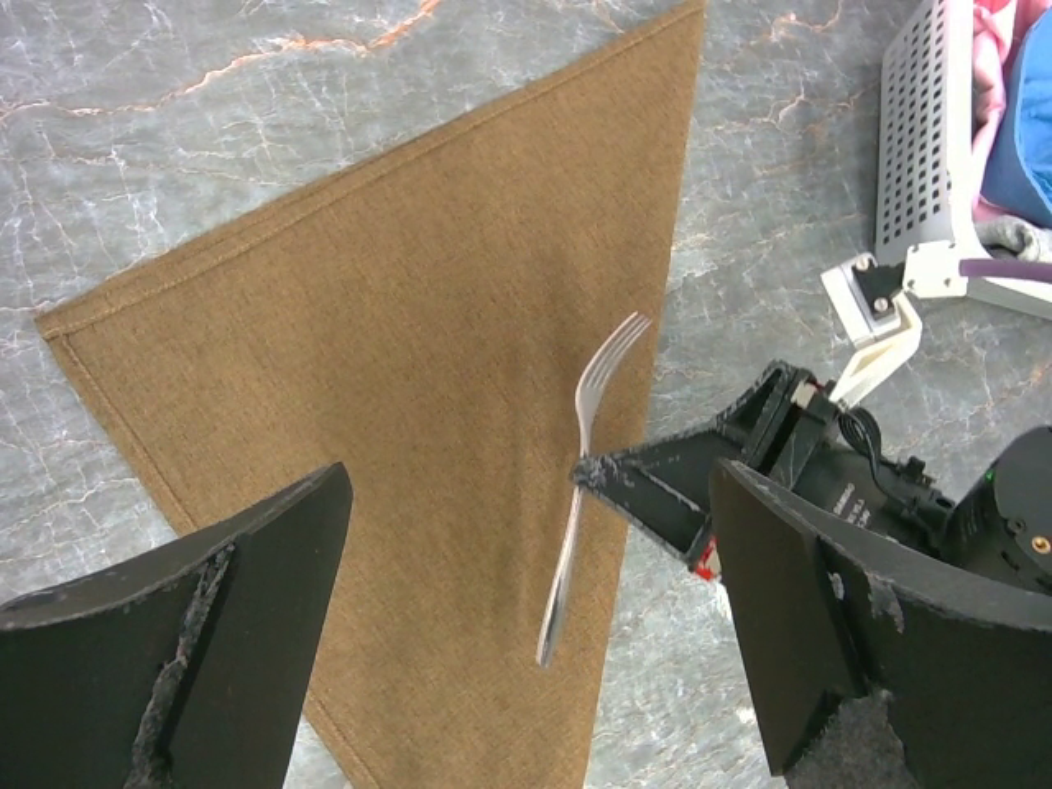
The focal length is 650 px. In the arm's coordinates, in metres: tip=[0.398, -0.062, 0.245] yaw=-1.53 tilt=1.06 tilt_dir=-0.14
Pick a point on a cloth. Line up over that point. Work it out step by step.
Cloth: pixel (1010, 237)
Where the gripper would land: (412, 491)
Offset right in the image: about 0.362 m
Offset up in the image: about 0.156 m
Image right, in the arm's axes = (cos(yaw), sin(yaw)) = (cos(-1.53), sin(-1.53)) = (0.041, -0.999)
Image up, in the arm's axes = (-sin(yaw), cos(yaw)) = (0.999, 0.041)
Move = offset right * image right + offset up * image up = 0.362 * (0.041, -0.999) + 0.156 * (0.999, 0.041) = (0.171, -0.355) m
Goal = tip + move = (0.398, -0.062) + (0.171, -0.355) = (0.569, -0.417) m
Distance to move = sqrt(0.171^2 + (-0.355)^2) = 0.394 m
Already lined up (within 0.02 m)? 0.394 >= 0.02, so no
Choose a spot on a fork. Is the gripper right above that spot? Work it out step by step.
Fork: pixel (594, 382)
Where the gripper would land: (412, 491)
Offset right in the image: about 0.106 m
Offset up in the image: about 0.066 m
Image right, in the arm's axes = (cos(yaw), sin(yaw)) = (cos(-1.53), sin(-1.53)) = (0.041, -0.999)
Image up, in the arm's axes = (-sin(yaw), cos(yaw)) = (0.999, 0.041)
Move = offset right * image right + offset up * image up = 0.106 * (0.041, -0.999) + 0.066 * (0.999, 0.041) = (0.070, -0.103) m
Goal = tip + move = (0.398, -0.062) + (0.070, -0.103) = (0.468, -0.165) m
Distance to move = sqrt(0.070^2 + (-0.103)^2) = 0.125 m
Lined up (within 0.02 m)? 0.125 >= 0.02, so no
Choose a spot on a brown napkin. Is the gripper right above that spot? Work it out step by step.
Brown napkin: pixel (400, 321)
Where the gripper would land: (412, 491)
Offset right in the image: about -0.009 m
Offset up in the image: about 0.098 m
Image right, in the arm's axes = (cos(yaw), sin(yaw)) = (cos(-1.53), sin(-1.53)) = (0.041, -0.999)
Image up, in the arm's axes = (-sin(yaw), cos(yaw)) = (0.999, 0.041)
Move = offset right * image right + offset up * image up = -0.009 * (0.041, -0.999) + 0.098 * (0.999, 0.041) = (0.098, 0.013) m
Goal = tip + move = (0.398, -0.062) + (0.098, 0.013) = (0.496, -0.049) m
Distance to move = sqrt(0.098^2 + 0.013^2) = 0.099 m
Lined up (within 0.02 m)? 0.099 >= 0.02, so no
